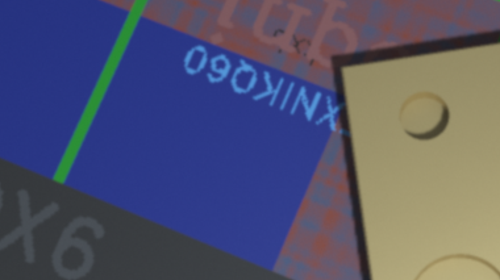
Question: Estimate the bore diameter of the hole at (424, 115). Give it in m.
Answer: 0.012 m.

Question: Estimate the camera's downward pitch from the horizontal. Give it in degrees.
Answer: 75 deg.

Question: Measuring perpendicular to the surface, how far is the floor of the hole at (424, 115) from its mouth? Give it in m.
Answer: 0.006 m.

